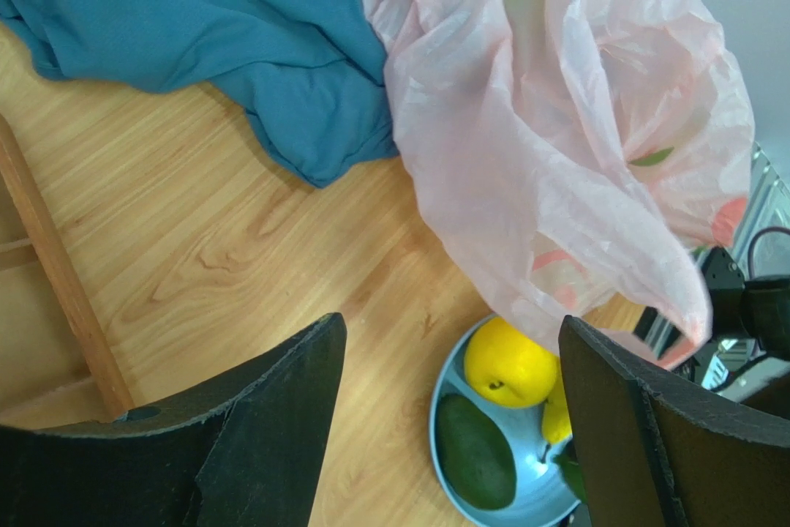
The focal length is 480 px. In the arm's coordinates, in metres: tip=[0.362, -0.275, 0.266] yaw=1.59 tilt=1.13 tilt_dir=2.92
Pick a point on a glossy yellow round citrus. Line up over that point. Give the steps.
Glossy yellow round citrus: at (509, 363)
Going straight down, the gripper lands at: (305, 348)
Error right in the picture ≈ 0.150 m
Error up in the picture ≈ -0.010 m
Picture right, in the arm's axes = (cos(yaw), sin(yaw)) = (cos(1.59), sin(1.59)) = (-0.019, 1.000)
Picture up, in the arm's axes = (-sin(yaw), cos(yaw)) = (-1.000, -0.019)
Move = error right × picture right + error up × picture up = 0.150 × (-0.019, 1.000) + (-0.010) × (-1.000, -0.019) = (0.007, 0.150) m
New position = tip + move = (0.362, -0.275) + (0.007, 0.150) = (0.369, -0.125) m
Length of the move = √(0.007² + 0.150²) = 0.150 m
Lined up before the move (within 0.02 m)? 0.150 ≥ 0.02, so no
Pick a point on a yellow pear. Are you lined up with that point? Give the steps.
Yellow pear: at (554, 411)
Going straight down, the gripper lands at: (305, 348)
Error right in the picture ≈ 0.232 m
Error up in the picture ≈ -0.054 m
Picture right, in the arm's axes = (cos(yaw), sin(yaw)) = (cos(1.59), sin(1.59)) = (-0.019, 1.000)
Picture up, in the arm's axes = (-sin(yaw), cos(yaw)) = (-1.000, -0.019)
Move = error right × picture right + error up × picture up = 0.232 × (-0.019, 1.000) + (-0.054) × (-1.000, -0.019) = (0.050, 0.233) m
New position = tip + move = (0.362, -0.275) + (0.050, 0.233) = (0.412, -0.042) m
Length of the move = √(0.050² + 0.233²) = 0.238 m
Lined up (within 0.02 m)? 0.238 ≥ 0.02, so no
